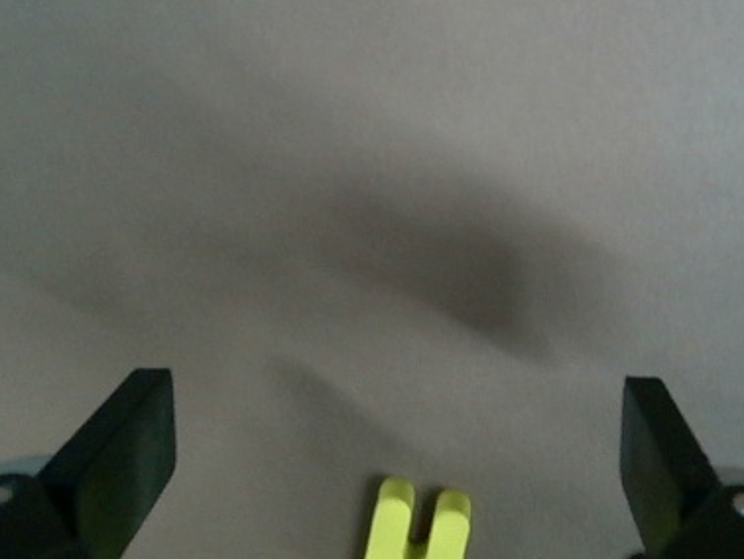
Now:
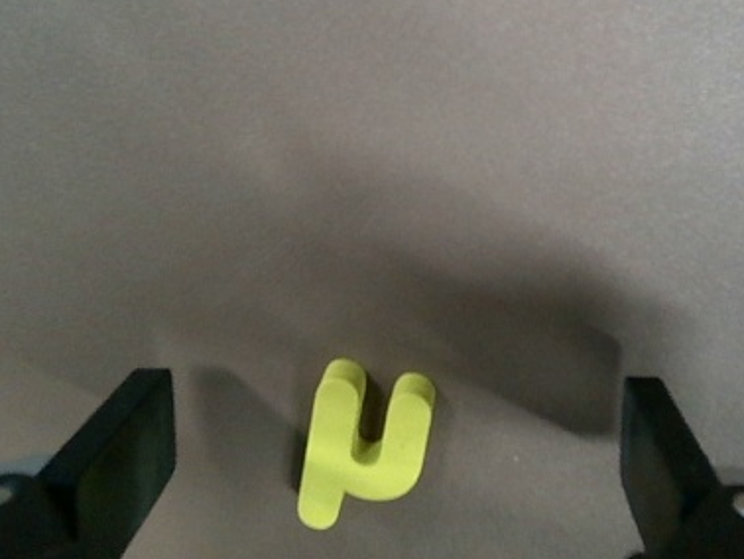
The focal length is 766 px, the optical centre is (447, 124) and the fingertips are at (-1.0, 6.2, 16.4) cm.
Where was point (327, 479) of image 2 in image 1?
out of view
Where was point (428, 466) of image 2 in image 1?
out of view
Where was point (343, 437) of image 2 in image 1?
[396, 546]
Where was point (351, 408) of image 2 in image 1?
[402, 521]
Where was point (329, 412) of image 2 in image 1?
[384, 526]
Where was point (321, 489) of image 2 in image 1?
out of view
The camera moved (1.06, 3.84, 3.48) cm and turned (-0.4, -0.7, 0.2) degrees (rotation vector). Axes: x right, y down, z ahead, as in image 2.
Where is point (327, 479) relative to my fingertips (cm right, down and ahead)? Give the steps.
Match in image 1: out of view, so can't triangulate
Estimated depth ~ 14.6 cm
Right of the camera = (x - centre x) * depth / focal length = (327 - 447) * 14.6 / 766 = -2.3 cm
Down from the camera = (y - centre y) * depth / focal length = (479 - 124) * 14.6 / 766 = 6.8 cm
From the fingertips = (right, down, depth) - fingertips = (-2.3, 6.8, 14.6) - (-1.0, 6.2, 16.4) = (-1.3, 0.6, -1.8) cm
Between the fingers? yes
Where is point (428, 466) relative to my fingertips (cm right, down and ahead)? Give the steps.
Match in image 1: out of view, so can't triangulate
Estimated depth ~ 15.7 cm
Right of the camera = (x - centre x) * depth / focal length = (428 - 447) * 15.7 / 766 = -0.4 cm
Down from the camera = (y - centre y) * depth / focal length = (466 - 124) * 15.7 / 766 = 7.0 cm
From the fingertips = (right, down, depth) - fingertips = (-0.4, 7.0, 15.7) - (-1.0, 6.2, 16.4) = (0.6, 0.8, -0.7) cm
Between the fingers? yes
